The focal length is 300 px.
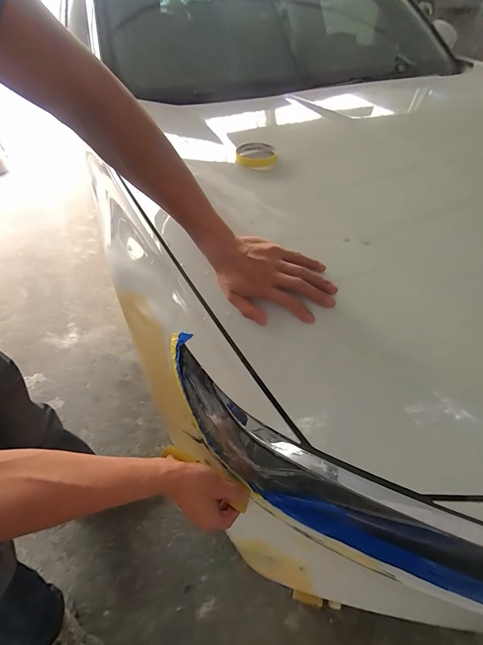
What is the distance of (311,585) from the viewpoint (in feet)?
1.579

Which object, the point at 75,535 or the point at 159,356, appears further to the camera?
the point at 75,535

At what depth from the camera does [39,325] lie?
5.210 feet

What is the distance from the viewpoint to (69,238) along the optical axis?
223.9 cm

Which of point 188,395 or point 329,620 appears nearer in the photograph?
point 188,395

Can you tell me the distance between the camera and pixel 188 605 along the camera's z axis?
0.819 meters

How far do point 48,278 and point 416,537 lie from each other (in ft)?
7.126

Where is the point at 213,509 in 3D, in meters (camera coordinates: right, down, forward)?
(-0.038, 0.251, 0.401)

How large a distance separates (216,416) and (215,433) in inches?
1.08

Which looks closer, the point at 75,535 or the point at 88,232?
the point at 75,535

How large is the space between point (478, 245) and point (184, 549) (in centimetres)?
187.2

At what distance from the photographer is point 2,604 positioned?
61.6 cm

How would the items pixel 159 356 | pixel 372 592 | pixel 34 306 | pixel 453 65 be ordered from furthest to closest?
pixel 34 306
pixel 453 65
pixel 159 356
pixel 372 592

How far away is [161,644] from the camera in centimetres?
77.0

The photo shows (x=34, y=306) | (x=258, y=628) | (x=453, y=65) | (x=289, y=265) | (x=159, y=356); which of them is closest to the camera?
(x=289, y=265)

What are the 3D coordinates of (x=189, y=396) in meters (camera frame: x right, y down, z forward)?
(-0.082, 0.116, 0.466)

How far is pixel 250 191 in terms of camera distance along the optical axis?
528 millimetres

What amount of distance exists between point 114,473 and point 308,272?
0.343 m

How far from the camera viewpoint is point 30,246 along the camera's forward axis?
7.250 feet

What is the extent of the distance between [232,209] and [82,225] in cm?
233.5

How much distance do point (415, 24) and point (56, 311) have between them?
231.2cm

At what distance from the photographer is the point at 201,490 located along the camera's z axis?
39.3 cm

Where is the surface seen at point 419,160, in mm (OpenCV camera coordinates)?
(733, -666, 1233)
